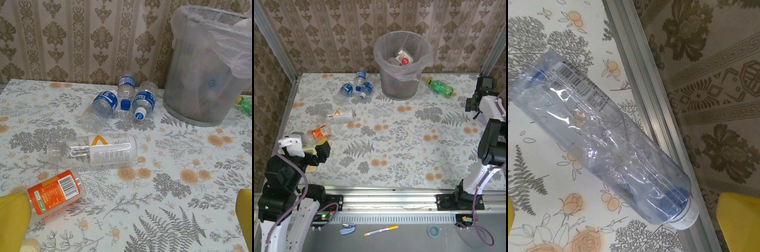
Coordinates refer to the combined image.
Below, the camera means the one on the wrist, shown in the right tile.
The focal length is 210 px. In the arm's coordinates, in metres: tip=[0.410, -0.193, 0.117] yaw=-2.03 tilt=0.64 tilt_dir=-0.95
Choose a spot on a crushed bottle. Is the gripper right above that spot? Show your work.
Crushed bottle: at (601, 142)
Where the gripper would land: (577, 178)
Error right in the image ≈ 0.009 m
Error up in the image ≈ 0.031 m
Image right, in the arm's axes = (cos(yaw), sin(yaw)) = (cos(-2.03), sin(-2.03)) = (-0.443, -0.896)
Image up, in the arm's axes = (-sin(yaw), cos(yaw)) = (0.896, -0.443)
Move = error right × image right + error up × image up = 0.009 × (-0.443, -0.896) + 0.031 × (0.896, -0.443) = (0.024, -0.022) m
New position = tip + move = (0.410, -0.193) + (0.024, -0.022) = (0.434, -0.215) m
Distance to move = √(0.024² + (-0.022)²) = 0.033 m
Lined up (within 0.02 m)? 0.033 ≥ 0.02, so no
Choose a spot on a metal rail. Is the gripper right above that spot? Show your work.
Metal rail: at (651, 105)
Where the gripper would land: (577, 178)
Error right in the image ≈ 0.078 m
Error up in the image ≈ 0.072 m
Image right, in the arm's axes = (cos(yaw), sin(yaw)) = (cos(-2.03), sin(-2.03)) = (-0.443, -0.896)
Image up, in the arm's axes = (-sin(yaw), cos(yaw)) = (0.896, -0.443)
Move = error right × image right + error up × image up = 0.078 × (-0.443, -0.896) + 0.072 × (0.896, -0.443) = (0.030, -0.102) m
New position = tip + move = (0.410, -0.193) + (0.030, -0.102) = (0.440, -0.295) m
Distance to move = √(0.030² + (-0.102)²) = 0.106 m
Lined up (within 0.02 m)? 0.106 ≥ 0.02, so no
